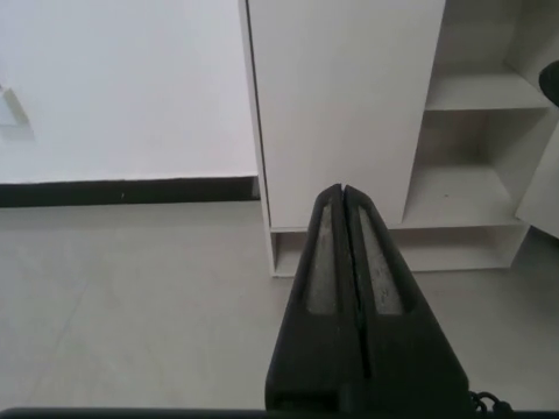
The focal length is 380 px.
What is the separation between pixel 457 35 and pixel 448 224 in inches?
12.09

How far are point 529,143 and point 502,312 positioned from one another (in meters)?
0.27

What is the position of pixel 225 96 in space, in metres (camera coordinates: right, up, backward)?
(-0.095, 0.200, -0.680)

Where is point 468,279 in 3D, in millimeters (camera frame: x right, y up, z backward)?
(330, -123, -637)

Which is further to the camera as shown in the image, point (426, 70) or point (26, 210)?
point (26, 210)

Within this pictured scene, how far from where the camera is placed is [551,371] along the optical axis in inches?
19.96

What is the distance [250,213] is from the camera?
77.8 centimetres

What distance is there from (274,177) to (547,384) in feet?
1.58

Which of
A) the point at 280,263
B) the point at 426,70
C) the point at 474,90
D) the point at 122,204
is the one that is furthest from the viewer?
the point at 122,204

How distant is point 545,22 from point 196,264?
25.91 inches

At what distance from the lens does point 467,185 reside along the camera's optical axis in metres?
0.62

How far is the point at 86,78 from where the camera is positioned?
2.204 ft

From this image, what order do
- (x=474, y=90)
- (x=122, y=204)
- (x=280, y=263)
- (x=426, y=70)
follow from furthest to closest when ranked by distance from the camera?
1. (x=122, y=204)
2. (x=280, y=263)
3. (x=474, y=90)
4. (x=426, y=70)

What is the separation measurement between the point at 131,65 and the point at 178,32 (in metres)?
0.10

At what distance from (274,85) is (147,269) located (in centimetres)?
42.0

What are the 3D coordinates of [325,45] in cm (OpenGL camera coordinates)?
(5.0, 17.8, -41.1)

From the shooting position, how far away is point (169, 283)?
66.3 cm

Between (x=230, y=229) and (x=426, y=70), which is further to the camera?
(x=230, y=229)

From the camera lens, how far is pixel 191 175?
777mm

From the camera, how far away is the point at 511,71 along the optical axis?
0.57m

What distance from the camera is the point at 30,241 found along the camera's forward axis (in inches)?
29.65

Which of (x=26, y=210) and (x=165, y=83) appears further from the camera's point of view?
(x=26, y=210)

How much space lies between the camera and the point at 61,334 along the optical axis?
1.981ft
